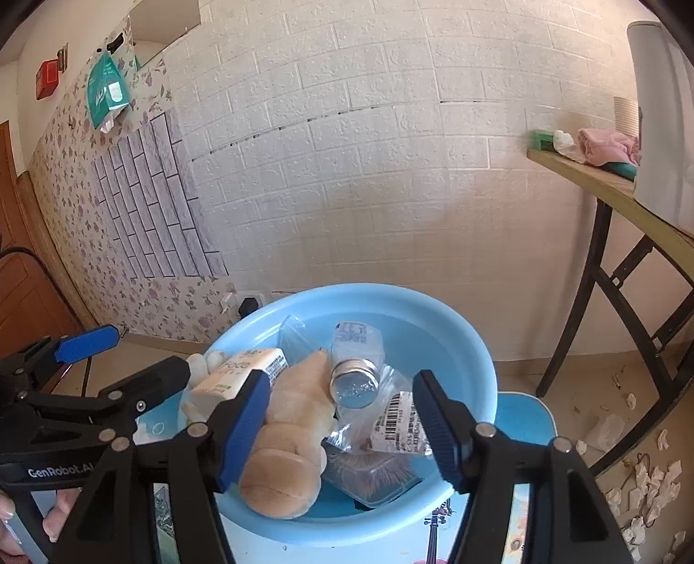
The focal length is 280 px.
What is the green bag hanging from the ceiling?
The green bag is hanging on the wall, not from the ceiling.
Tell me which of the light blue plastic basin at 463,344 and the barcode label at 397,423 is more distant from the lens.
the light blue plastic basin
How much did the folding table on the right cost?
Can't tell from the photo.
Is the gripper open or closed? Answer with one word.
Open
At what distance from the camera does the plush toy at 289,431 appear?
13.5 centimetres
